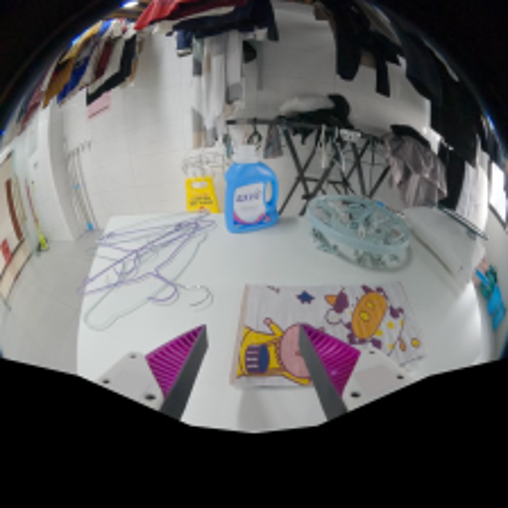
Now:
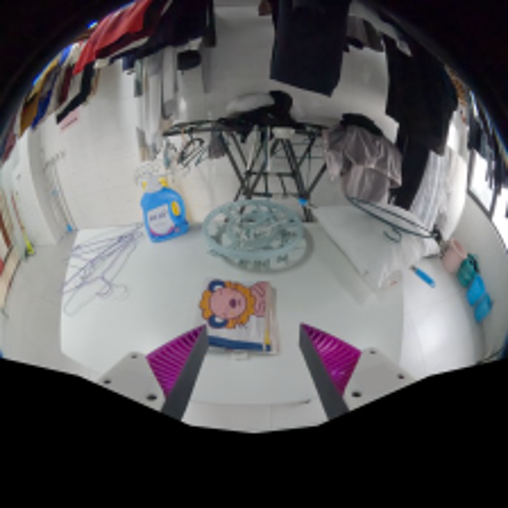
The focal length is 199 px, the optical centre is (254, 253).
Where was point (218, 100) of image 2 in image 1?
[271, 100]
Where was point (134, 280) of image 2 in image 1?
[218, 278]
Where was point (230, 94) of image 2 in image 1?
[283, 94]
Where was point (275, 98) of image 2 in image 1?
[335, 102]
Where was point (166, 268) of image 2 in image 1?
[266, 264]
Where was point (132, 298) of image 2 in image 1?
[221, 305]
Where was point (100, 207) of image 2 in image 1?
[129, 206]
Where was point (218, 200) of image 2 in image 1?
hidden
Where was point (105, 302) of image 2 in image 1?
[168, 311]
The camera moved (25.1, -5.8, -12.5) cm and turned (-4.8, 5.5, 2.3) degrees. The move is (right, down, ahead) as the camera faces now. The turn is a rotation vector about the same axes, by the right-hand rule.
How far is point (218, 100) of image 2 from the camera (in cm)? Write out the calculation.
In image 1: (271, 100)
Lens distortion: too large to triangulate
Depth ≈ 118.0 cm
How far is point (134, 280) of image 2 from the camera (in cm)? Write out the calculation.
In image 1: (218, 278)
Lens distortion: too large to triangulate
Depth ≈ 51.7 cm
